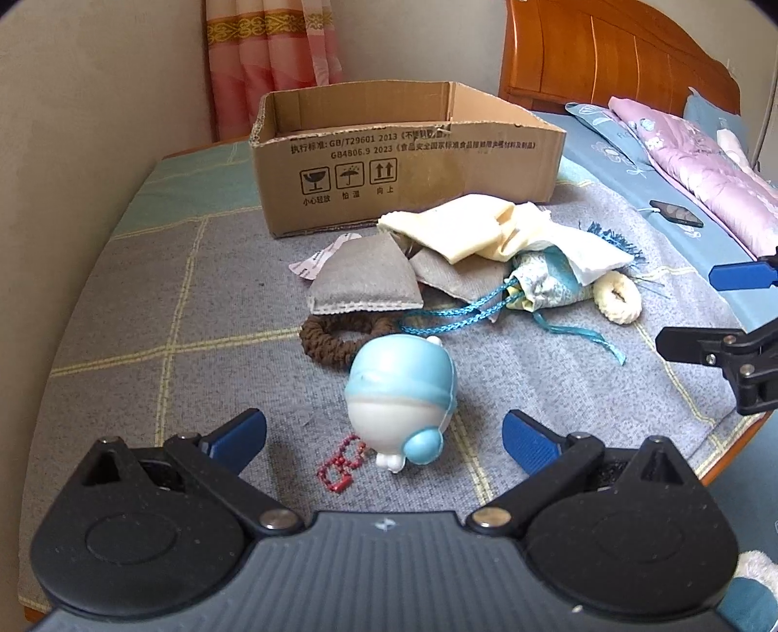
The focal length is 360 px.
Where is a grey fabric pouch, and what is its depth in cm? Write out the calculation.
Position in the image: (368, 275)
Edge pixels: (317, 275), (413, 271)
Size in pixels = sqrt((413 - 317)^2 + (275 - 271)^2) = 96 px
Actual size ≈ 5.4 cm
Depth = focal length * actual size / size in pixels = 360 * 5.4 / 96 = 20.3 cm
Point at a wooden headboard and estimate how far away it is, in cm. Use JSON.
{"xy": [584, 51], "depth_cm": 88.5}
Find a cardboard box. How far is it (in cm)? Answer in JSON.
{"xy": [341, 154], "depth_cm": 22.3}
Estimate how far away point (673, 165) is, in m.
0.692
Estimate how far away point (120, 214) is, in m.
0.316
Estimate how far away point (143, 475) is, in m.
0.067
